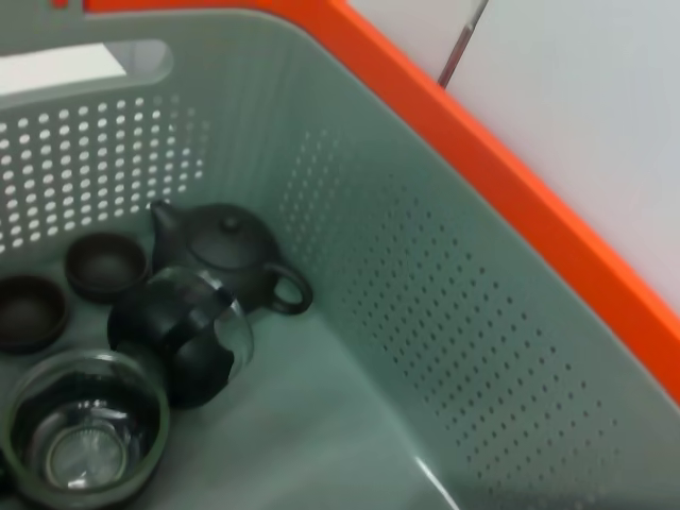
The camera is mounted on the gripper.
> which one closer to camera, the black teapot at x=223, y=249 or the black handle at x=181, y=335? Answer in JSON.
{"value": "black handle"}
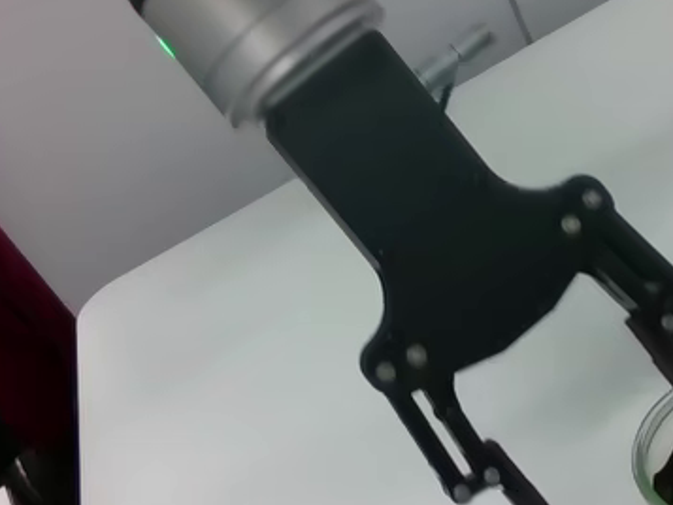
> which one closer to camera, the spot at x=117, y=123 or the spot at x=306, y=385? Answer in JSON.
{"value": "spot at x=306, y=385"}
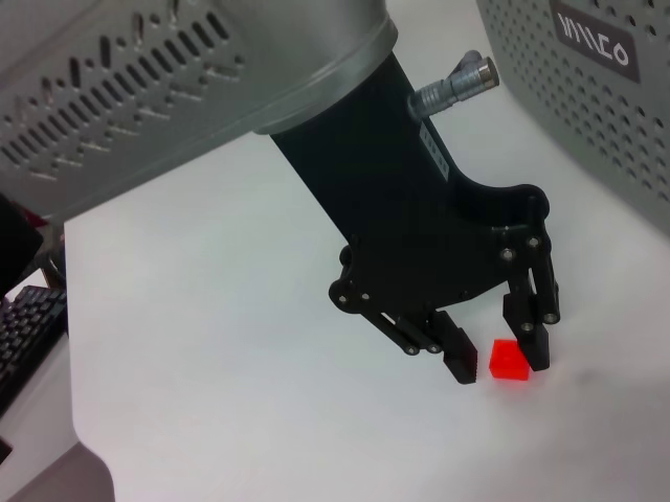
> which one closer to camera, the spot at x=507, y=161 or the bin at x=585, y=84? Answer in JSON.
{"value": "bin at x=585, y=84"}
